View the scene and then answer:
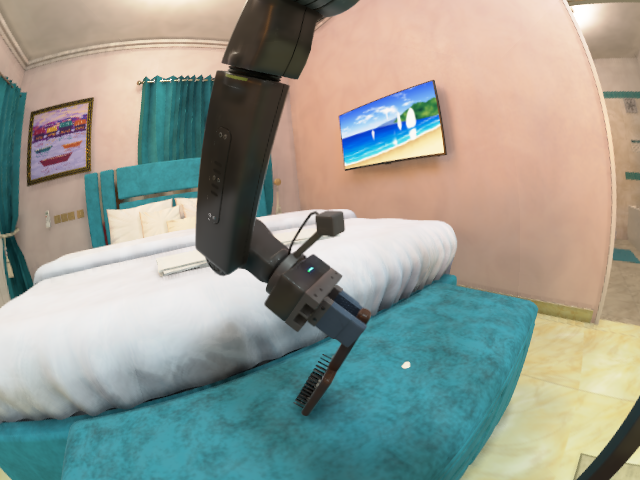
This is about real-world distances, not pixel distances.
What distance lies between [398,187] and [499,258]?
0.995 meters

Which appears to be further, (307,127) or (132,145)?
(307,127)

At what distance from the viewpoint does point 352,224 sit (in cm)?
127.9

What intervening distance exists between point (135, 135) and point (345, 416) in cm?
298.9

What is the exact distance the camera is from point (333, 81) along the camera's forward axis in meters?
2.362

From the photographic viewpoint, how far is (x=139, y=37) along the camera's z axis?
172.9 centimetres

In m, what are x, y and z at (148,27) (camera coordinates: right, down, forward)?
(-1.874, -2.322, 1.633)

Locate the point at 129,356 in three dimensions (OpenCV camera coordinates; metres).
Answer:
(-0.386, 0.236, 0.378)

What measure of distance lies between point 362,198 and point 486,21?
6.257ft

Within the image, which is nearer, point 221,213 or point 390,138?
point 221,213

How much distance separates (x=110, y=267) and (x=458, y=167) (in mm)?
2070

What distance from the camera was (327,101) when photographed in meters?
2.509

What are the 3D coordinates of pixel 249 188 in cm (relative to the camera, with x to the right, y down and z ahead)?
(-6.6, -4.8, 23.0)

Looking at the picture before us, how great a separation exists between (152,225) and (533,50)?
123.44 inches

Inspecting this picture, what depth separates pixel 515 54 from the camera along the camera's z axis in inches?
37.72

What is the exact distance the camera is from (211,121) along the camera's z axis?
0.203 m

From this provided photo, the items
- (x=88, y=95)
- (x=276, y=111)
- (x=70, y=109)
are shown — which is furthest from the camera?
(x=88, y=95)

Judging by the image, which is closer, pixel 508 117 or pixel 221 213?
pixel 221 213

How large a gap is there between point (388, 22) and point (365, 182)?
156.2 centimetres

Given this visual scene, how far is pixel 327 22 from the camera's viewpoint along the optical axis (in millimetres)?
2185

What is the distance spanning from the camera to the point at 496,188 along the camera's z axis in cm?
135.4

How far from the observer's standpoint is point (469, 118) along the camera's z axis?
1.385 meters

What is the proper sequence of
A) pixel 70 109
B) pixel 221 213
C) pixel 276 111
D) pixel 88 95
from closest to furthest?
1. pixel 276 111
2. pixel 221 213
3. pixel 70 109
4. pixel 88 95
